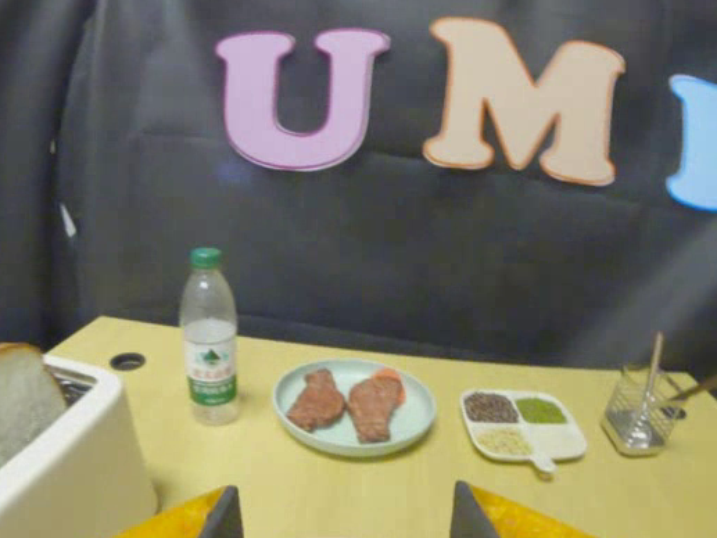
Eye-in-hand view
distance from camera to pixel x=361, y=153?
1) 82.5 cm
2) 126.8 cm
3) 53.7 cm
1)
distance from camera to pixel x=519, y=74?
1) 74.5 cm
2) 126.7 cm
1)
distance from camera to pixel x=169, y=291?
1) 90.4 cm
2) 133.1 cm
1)
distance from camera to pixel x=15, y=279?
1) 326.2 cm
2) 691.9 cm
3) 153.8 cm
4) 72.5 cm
4)
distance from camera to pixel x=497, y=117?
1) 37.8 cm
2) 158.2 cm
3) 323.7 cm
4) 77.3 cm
4)
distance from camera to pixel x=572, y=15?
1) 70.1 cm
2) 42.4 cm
1)
